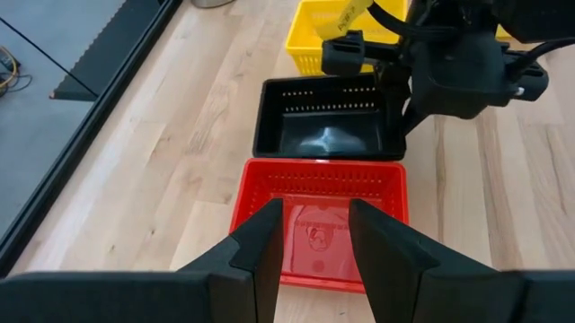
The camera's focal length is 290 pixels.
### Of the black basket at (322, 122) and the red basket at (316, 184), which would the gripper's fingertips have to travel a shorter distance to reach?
The red basket.

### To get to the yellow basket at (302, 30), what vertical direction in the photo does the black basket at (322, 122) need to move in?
Up.

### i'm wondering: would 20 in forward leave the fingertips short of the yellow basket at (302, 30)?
No.

